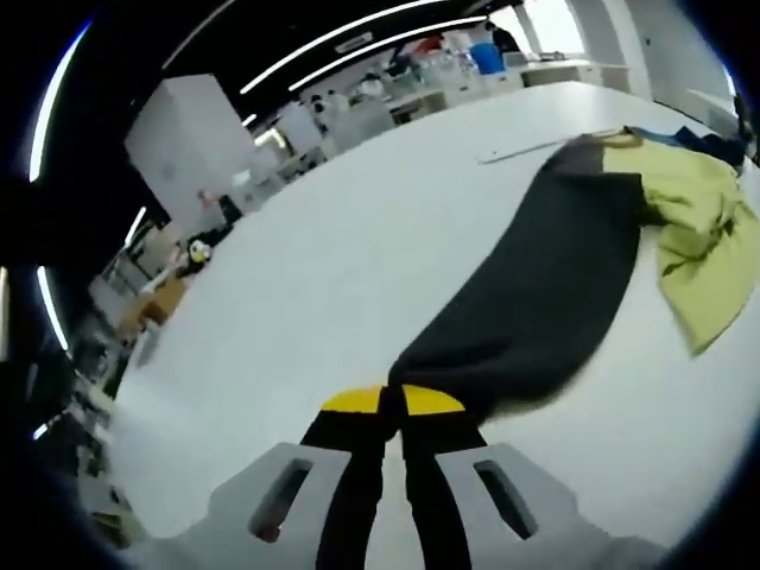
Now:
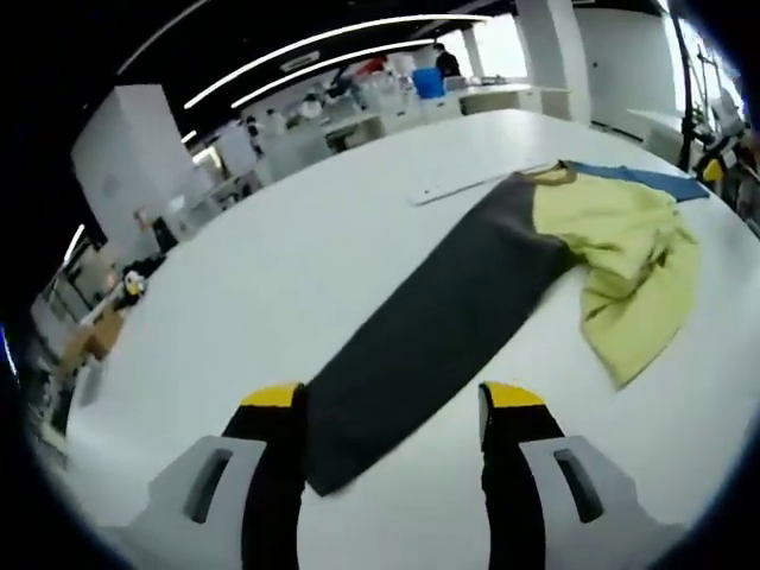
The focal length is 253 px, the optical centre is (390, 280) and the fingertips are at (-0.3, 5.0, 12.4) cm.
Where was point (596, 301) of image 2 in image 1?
[671, 257]
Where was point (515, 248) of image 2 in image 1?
[591, 205]
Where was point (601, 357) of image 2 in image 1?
[678, 315]
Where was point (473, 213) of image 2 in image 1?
[547, 169]
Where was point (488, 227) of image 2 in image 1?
[561, 183]
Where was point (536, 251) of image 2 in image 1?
[610, 206]
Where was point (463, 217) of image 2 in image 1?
[539, 173]
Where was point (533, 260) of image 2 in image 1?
[608, 216]
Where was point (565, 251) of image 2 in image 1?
[638, 206]
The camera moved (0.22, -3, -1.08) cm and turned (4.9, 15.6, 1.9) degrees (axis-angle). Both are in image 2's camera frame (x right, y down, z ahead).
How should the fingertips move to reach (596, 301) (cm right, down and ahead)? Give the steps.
In image 1: (671, 257)
Lens distortion: too large to triangulate
Depth by eye ≈ 16.4 cm
Right of the camera ≈ 17.8 cm
Down from the camera ≈ 1.7 cm
From the fingertips = (right, down, depth) − fingertips = (17.8, 1.7, 16.4) − (-0.3, 5.0, 12.4) = (18.1, -3.3, 4.0) cm
Would closing now pinch that exact spot? no
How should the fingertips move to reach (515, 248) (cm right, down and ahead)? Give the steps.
In image 1: (591, 205)
Lens distortion: too large to triangulate
Depth by eye ≈ 24.0 cm
Right of the camera ≈ 13.1 cm
Down from the camera ≈ -3.4 cm
From the fingertips = (right, down, depth) − fingertips = (13.1, -3.4, 24.0) − (-0.3, 5.0, 12.4) = (13.4, -8.4, 11.6) cm
Would closing now pinch that exact spot? no
